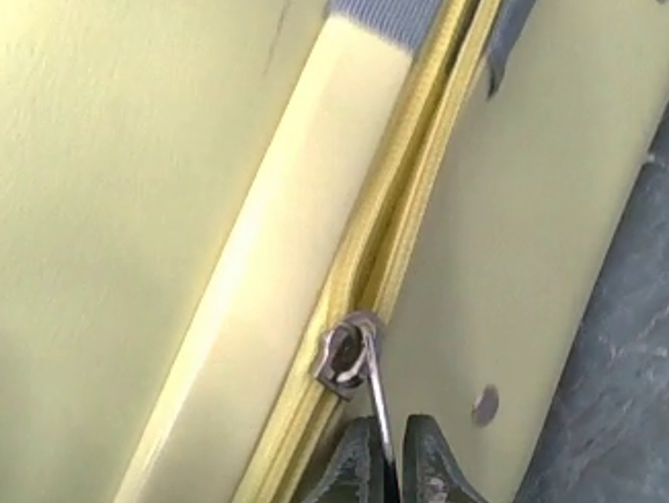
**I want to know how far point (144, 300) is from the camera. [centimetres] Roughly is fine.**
13cm

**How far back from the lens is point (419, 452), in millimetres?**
119mm

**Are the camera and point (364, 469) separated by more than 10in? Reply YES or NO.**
NO

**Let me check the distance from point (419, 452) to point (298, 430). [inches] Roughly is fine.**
1in

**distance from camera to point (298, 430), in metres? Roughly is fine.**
0.14m

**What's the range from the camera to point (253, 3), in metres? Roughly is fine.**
0.14m

